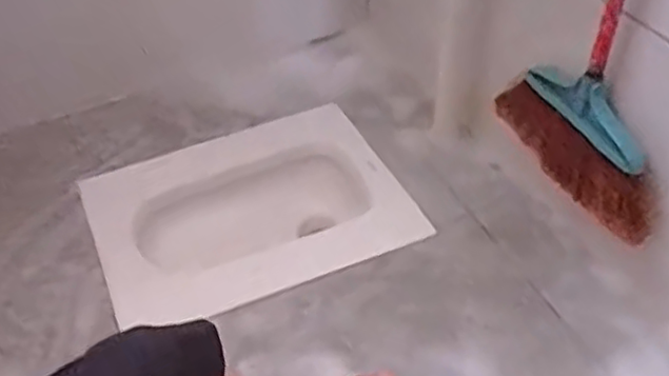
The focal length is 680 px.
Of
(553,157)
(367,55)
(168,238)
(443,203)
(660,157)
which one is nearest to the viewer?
(660,157)

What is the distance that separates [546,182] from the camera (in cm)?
120.7

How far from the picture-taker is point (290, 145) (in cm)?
139.6

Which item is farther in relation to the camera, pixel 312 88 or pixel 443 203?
pixel 312 88

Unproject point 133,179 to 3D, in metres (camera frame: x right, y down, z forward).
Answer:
(-0.394, -0.017, 1.326)

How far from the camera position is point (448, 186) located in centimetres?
123.8

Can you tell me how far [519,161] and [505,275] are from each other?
0.207 m

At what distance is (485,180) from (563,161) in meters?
0.192

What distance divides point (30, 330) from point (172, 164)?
17.02 inches

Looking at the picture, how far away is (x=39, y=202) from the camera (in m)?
1.293

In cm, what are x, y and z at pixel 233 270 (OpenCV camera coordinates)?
(-17.2, 14.0, 115.5)

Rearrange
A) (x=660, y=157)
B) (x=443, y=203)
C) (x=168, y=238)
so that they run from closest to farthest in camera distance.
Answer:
(x=660, y=157) → (x=443, y=203) → (x=168, y=238)

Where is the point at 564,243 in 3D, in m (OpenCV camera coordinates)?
(0.400, 0.098, 1.206)

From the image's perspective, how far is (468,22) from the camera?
1279 millimetres

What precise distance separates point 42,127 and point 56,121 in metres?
0.034

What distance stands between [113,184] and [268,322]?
450 millimetres

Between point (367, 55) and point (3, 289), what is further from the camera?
point (367, 55)

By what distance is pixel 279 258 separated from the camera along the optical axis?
1.174 meters

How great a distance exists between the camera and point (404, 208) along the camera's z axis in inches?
48.40

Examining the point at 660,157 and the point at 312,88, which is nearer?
the point at 660,157

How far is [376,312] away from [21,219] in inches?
27.27

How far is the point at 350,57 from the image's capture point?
1.597m

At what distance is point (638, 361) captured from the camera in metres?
0.981
